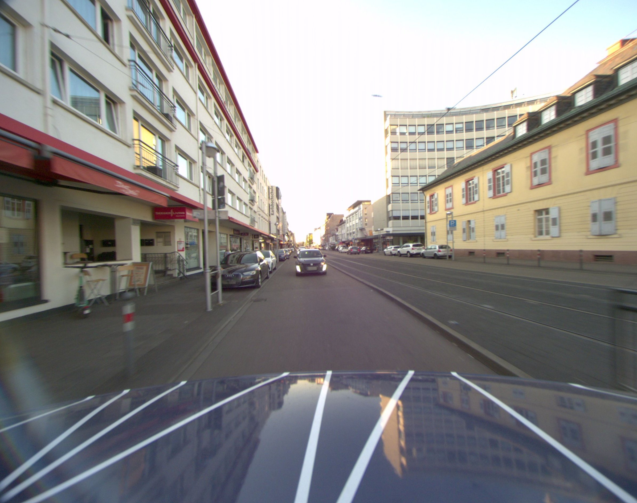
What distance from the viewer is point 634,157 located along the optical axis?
11540mm

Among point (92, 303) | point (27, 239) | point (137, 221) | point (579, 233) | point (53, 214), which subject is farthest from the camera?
point (579, 233)

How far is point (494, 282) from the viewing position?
8871 millimetres

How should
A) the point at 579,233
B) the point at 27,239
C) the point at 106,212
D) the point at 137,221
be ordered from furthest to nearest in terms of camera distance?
1. the point at 579,233
2. the point at 137,221
3. the point at 106,212
4. the point at 27,239

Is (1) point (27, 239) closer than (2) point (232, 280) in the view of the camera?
Yes

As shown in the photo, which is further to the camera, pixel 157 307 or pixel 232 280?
pixel 232 280

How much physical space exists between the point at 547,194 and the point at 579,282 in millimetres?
10743

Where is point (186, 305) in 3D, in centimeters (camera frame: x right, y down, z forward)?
(-393, 162, 749)

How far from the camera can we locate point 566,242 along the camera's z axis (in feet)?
49.0

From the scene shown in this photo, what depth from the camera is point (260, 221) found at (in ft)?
126

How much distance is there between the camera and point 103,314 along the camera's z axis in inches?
259

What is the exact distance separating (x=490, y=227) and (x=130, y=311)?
25447mm

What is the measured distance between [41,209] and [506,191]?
84.8ft

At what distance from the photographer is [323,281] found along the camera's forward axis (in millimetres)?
11420

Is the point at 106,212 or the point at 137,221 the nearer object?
the point at 106,212

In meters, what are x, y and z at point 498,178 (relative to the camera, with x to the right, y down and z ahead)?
(15.88, -6.37, 20.46)

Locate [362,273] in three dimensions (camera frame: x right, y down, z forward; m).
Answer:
(2.46, 1.23, 13.31)

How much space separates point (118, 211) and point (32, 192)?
2.62m

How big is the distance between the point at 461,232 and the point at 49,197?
28889 mm

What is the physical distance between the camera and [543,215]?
16.8 metres

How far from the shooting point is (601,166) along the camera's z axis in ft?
42.0

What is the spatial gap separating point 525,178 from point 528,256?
5931 millimetres

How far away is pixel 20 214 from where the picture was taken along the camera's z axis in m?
5.85
